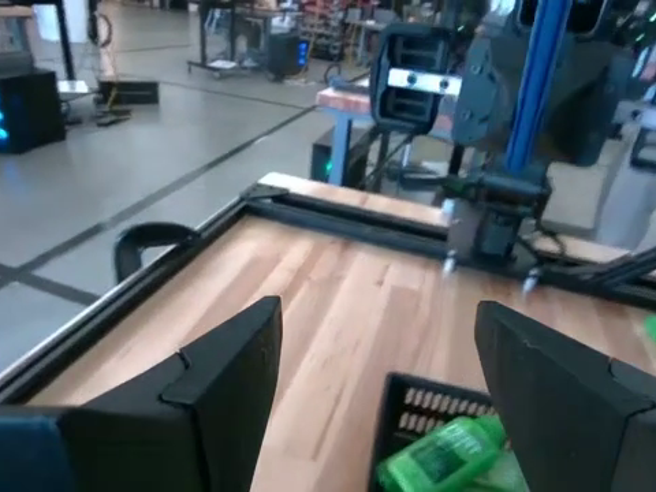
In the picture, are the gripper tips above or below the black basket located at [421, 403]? above
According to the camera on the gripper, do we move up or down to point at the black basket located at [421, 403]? down
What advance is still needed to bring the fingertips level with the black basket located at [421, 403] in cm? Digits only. 19.2
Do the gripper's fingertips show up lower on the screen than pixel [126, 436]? no
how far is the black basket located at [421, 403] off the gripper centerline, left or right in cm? right 5.4
